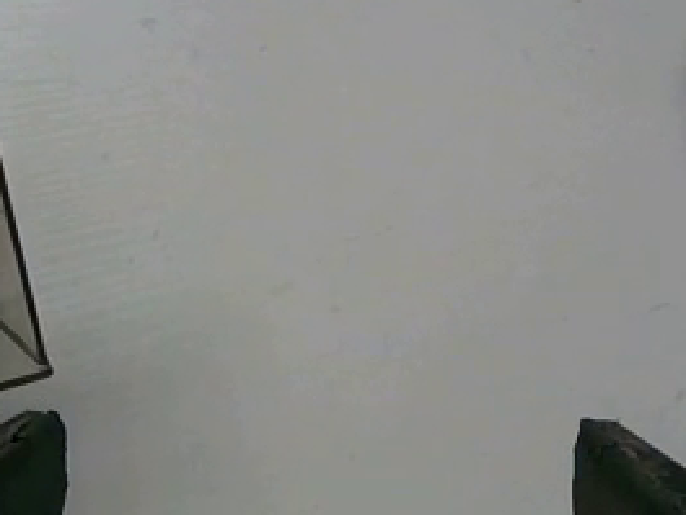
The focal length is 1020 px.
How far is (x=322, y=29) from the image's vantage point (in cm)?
35.6

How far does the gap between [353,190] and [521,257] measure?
3.52 inches

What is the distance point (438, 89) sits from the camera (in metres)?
0.39

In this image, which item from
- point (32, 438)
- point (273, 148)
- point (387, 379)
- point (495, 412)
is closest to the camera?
point (32, 438)

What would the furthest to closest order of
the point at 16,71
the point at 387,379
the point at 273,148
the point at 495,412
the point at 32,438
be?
1. the point at 495,412
2. the point at 387,379
3. the point at 273,148
4. the point at 16,71
5. the point at 32,438

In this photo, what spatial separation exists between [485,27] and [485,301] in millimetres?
109

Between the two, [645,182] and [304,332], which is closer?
[304,332]

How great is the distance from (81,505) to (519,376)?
193 millimetres

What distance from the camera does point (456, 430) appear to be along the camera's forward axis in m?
0.42

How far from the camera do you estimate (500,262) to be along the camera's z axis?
41.8cm

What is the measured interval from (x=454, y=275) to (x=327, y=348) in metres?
0.06

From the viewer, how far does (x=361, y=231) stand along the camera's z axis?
0.38 meters

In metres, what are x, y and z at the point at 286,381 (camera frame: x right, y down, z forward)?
(-0.021, 0.046, 0.374)

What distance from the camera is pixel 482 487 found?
437 millimetres

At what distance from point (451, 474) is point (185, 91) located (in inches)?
7.78

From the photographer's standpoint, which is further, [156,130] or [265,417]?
[265,417]

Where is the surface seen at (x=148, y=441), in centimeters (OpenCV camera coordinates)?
(-6.7, 6.4, 35.0)

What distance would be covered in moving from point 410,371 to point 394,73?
0.12 metres

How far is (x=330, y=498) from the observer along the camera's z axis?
395mm

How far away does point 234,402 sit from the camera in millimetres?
365

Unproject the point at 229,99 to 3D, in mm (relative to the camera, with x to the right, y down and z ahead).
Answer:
(-38, -52, 343)

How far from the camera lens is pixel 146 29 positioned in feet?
1.06

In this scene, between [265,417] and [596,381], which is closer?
[265,417]
